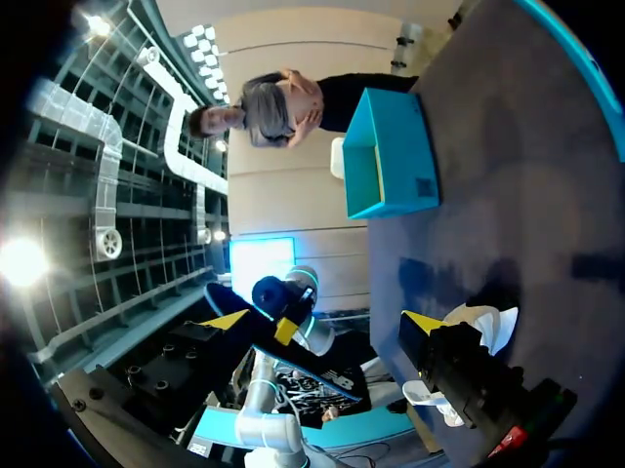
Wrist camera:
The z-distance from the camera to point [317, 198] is 206.9 cm.
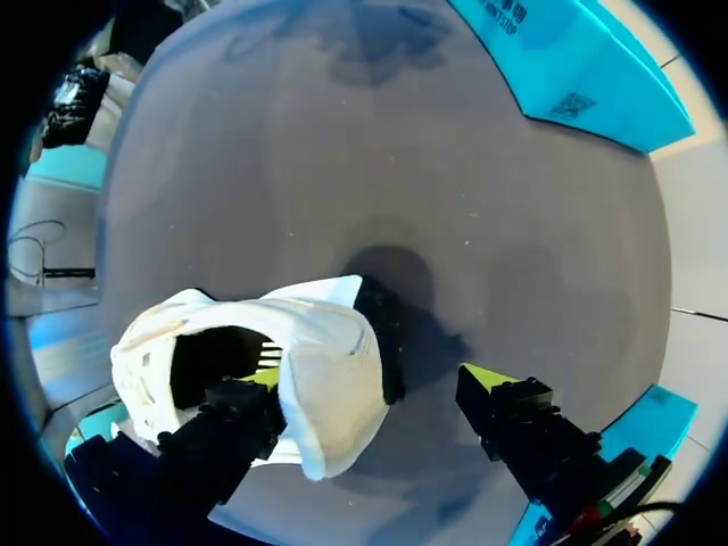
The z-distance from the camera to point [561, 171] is 16.4 cm.
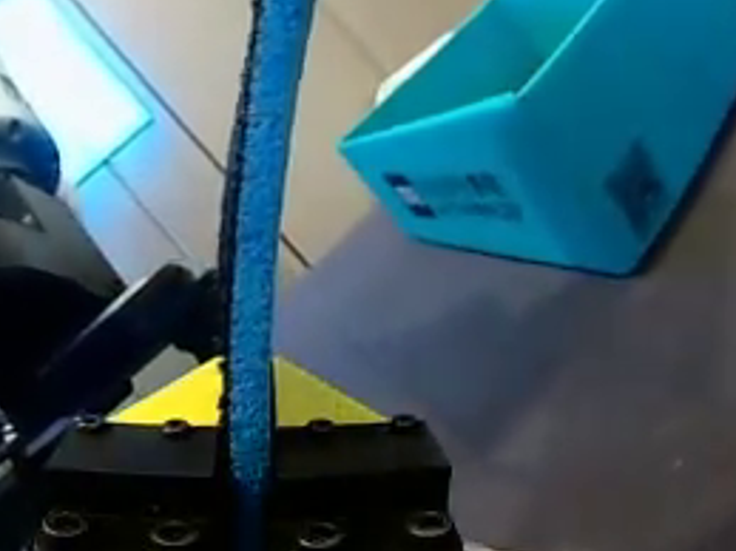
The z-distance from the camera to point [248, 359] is 8.3 cm.
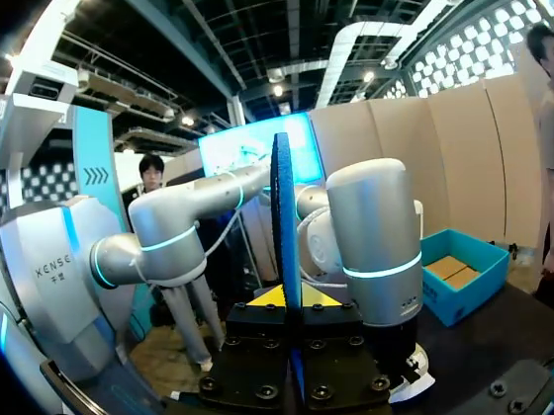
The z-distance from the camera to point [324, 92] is 551.5 cm.
